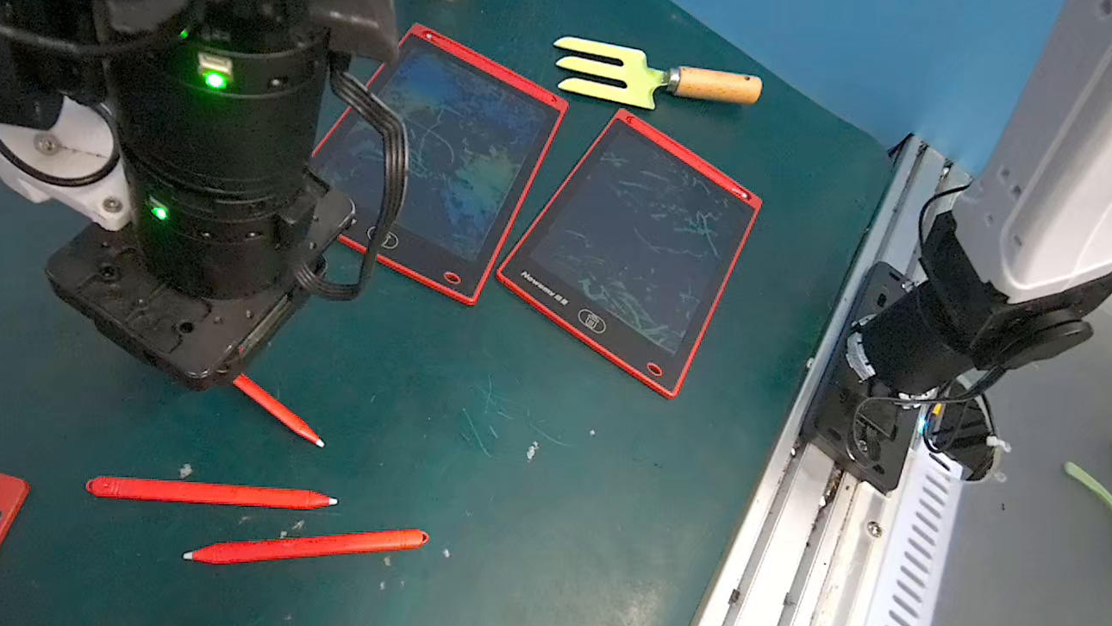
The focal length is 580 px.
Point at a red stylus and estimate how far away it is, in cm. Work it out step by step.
Pixel: (371, 541)
Edges: (184, 556), (428, 538)
Size in pixels = √((428 - 184)² + (556 - 538)²) = 245 px
Actual size ≈ 11.5 cm
Distance = focal length × actual size / size in pixels = 580 × 11.5 / 245 = 27.2 cm
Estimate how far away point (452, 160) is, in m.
0.422
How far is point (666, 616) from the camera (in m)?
0.319
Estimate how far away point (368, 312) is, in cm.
35.3
